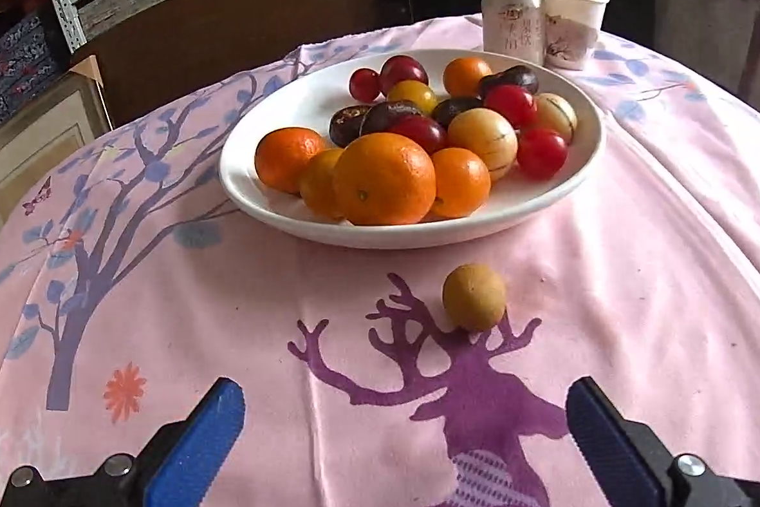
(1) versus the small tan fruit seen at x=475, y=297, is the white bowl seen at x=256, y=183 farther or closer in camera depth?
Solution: Farther.
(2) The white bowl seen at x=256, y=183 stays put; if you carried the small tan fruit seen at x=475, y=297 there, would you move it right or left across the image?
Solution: Left.
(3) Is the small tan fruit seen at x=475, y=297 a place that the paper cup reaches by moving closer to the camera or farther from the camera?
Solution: Closer.
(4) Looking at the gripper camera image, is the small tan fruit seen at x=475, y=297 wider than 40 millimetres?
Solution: No.
